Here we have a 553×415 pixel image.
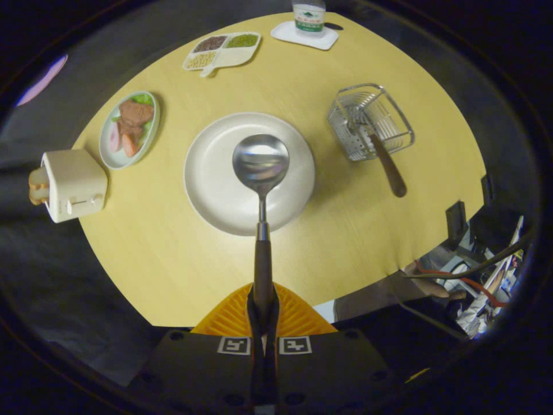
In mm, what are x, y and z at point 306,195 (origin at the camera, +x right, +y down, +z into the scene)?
(43, -21, 268)

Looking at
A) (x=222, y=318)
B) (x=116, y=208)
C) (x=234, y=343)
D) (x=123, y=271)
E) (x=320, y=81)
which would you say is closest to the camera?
(x=234, y=343)

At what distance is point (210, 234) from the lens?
0.316 meters

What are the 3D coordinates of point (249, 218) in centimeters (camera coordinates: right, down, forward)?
(-4.2, 1.9, 29.3)

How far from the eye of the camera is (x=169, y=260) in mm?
339

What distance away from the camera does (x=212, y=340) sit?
0.058m

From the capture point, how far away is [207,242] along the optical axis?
32.0cm

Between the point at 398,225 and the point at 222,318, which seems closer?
the point at 222,318

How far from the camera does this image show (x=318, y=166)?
11.06 inches

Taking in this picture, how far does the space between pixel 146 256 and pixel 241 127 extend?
37.4 cm

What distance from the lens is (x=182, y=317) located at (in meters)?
0.377

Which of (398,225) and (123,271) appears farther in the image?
(123,271)

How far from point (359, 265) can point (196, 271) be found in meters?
0.311

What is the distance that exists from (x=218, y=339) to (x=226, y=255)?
27.0cm

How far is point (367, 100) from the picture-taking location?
0.217 m

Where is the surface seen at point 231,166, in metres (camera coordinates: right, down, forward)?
(-0.070, -0.074, 0.286)

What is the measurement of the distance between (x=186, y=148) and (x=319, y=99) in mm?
252

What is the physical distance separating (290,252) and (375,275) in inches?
6.84

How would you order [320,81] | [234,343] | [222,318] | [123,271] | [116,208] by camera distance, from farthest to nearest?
[123,271] > [116,208] > [320,81] > [222,318] > [234,343]

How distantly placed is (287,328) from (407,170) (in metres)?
0.323

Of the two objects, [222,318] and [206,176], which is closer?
[222,318]

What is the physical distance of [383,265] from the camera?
293 mm

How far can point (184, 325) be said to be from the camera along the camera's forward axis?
38.9 cm
